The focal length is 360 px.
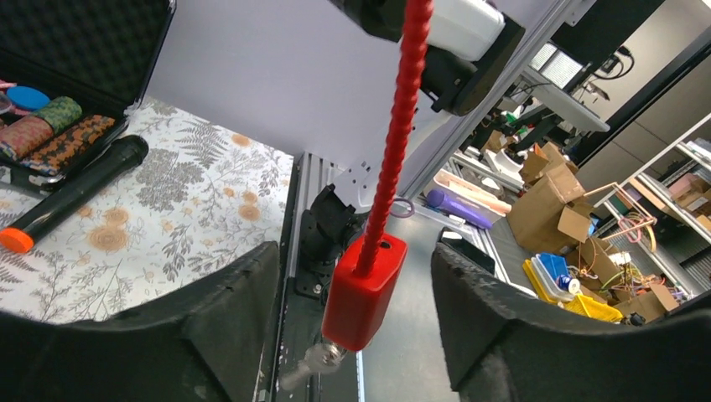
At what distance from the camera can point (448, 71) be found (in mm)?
440

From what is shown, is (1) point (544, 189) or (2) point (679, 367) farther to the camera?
(1) point (544, 189)

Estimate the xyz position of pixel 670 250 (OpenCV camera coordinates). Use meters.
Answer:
(3.149, 0.463, 3.584)

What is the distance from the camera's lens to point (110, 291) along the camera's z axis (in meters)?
0.438

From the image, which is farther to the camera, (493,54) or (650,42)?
(650,42)

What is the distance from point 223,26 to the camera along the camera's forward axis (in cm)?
69.2

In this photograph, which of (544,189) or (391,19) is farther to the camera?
(544,189)

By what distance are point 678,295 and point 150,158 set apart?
3841 millimetres

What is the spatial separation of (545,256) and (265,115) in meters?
2.700

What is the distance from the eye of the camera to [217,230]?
1.917ft

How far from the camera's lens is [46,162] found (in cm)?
47.3

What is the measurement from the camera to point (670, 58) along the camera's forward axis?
356.5cm

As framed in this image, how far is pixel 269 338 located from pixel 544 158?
357.1 centimetres

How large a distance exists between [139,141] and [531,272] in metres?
2.893

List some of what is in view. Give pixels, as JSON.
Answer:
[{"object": "silvery key", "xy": [308, 366]}]

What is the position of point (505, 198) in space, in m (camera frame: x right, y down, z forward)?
(0.590, -0.027, 1.433)

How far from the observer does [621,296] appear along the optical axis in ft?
9.659

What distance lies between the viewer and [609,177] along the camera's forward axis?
13.249 feet
